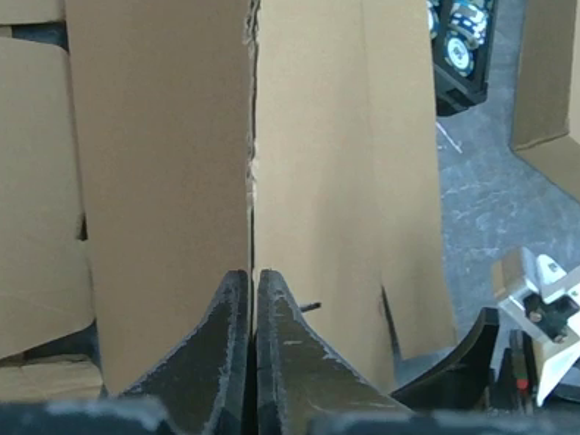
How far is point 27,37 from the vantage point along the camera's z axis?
357 mm

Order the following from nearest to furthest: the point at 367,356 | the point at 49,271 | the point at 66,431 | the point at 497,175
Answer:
the point at 66,431
the point at 49,271
the point at 367,356
the point at 497,175

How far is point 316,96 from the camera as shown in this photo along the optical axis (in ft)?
1.443

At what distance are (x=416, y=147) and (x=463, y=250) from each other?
0.417 ft

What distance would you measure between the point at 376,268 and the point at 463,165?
17.1cm

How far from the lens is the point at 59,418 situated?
3.3 centimetres

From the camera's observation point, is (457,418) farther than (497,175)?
No

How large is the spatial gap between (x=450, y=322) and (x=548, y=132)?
0.218 metres

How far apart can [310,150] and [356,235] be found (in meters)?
0.075

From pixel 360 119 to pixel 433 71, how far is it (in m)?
0.087

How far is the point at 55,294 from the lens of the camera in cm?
33.5

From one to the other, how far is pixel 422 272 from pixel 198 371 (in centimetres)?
42.8

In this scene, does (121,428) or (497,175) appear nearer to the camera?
(121,428)

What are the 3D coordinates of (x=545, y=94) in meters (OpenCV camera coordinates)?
(0.252, -0.122, 0.638)

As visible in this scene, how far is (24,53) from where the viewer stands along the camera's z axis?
341 millimetres

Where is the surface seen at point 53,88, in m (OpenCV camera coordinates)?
(-0.131, -0.071, 0.344)

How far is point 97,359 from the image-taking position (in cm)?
33.7

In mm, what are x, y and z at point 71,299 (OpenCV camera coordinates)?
(-119, 44, 339)

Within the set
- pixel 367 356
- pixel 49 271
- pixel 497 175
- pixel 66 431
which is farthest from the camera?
pixel 497 175

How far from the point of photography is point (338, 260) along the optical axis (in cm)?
46.1

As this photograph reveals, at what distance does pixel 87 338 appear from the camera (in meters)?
0.347

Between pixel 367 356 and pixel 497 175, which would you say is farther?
pixel 497 175

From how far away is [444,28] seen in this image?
52.2cm
